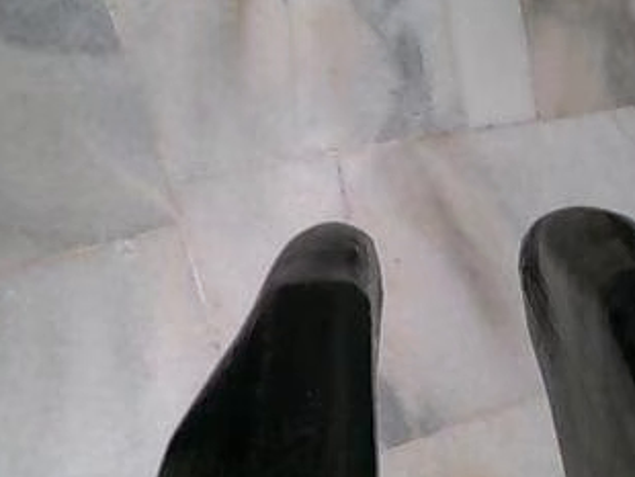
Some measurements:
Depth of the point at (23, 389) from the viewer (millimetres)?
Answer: 699 mm or so.
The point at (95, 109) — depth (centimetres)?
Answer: About 77.0 cm.
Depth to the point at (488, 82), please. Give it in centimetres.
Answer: Maybe 97.4 cm.
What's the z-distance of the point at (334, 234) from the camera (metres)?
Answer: 0.099 m or so.
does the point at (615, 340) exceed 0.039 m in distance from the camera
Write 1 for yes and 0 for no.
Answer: 1
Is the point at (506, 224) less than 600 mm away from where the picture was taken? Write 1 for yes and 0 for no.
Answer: 0
